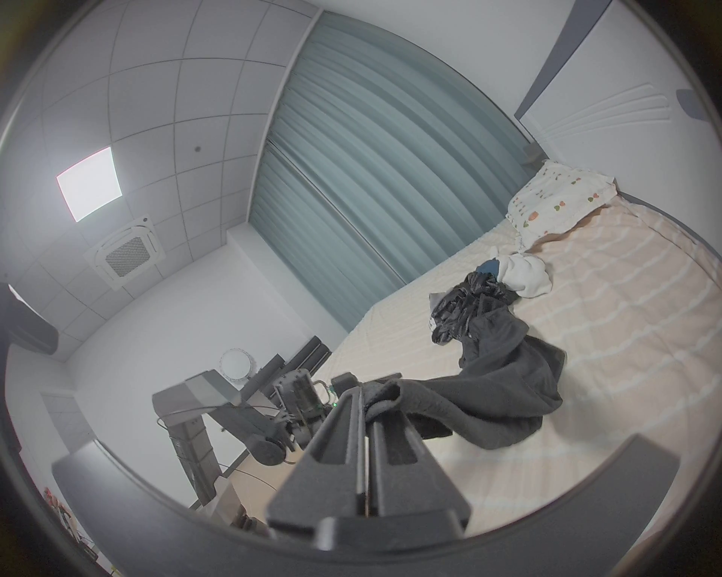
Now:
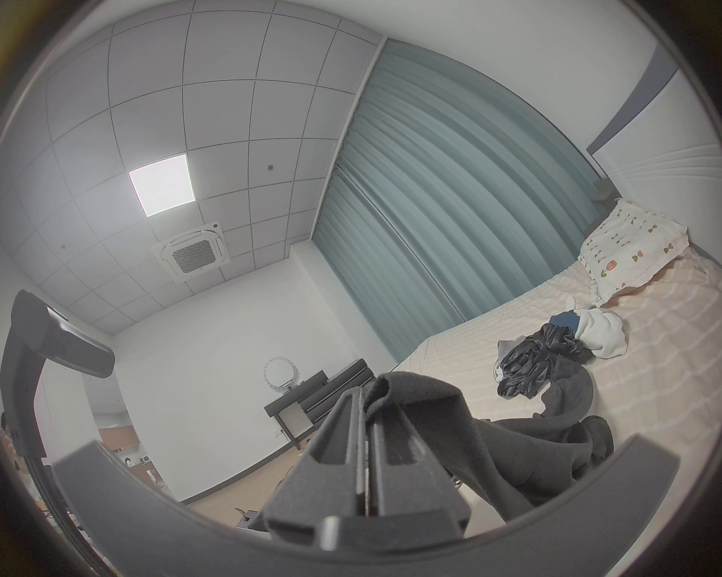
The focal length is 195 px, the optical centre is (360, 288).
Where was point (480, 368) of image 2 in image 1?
[418, 323]
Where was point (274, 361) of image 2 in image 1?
[228, 354]
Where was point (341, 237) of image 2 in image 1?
[278, 216]
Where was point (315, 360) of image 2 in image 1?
[269, 344]
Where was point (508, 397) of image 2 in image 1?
[443, 343]
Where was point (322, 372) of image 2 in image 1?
[277, 356]
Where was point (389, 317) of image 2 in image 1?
[335, 291]
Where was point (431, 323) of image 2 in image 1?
[376, 291]
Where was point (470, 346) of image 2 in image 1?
[410, 305]
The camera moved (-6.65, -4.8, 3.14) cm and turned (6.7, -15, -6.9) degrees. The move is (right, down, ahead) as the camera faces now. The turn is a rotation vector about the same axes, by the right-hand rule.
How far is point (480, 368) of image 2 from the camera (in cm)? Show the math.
Match in image 1: (418, 323)
Lens distortion: too large to triangulate
Depth by eye ≈ 76.4 cm
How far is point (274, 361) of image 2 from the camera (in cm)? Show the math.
Match in image 1: (228, 354)
Lens distortion: too large to triangulate
Depth by eye ≈ 287.2 cm
